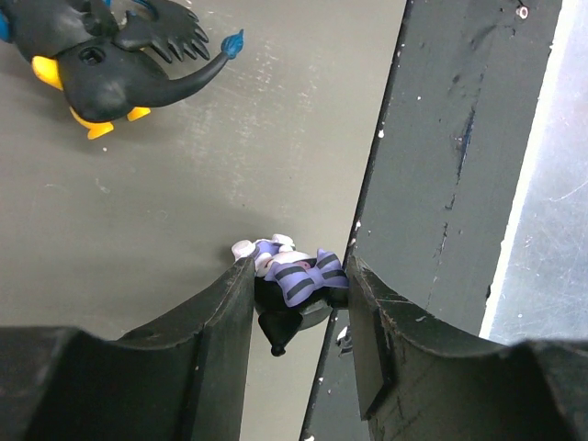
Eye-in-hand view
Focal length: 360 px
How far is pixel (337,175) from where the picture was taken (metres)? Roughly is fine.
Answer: 0.20
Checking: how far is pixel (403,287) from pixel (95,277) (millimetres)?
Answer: 171
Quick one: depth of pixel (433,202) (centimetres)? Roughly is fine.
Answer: 22
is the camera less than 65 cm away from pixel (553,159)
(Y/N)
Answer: Y.
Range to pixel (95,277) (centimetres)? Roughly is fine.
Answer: 16
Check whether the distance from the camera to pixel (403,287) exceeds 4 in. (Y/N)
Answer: Y.
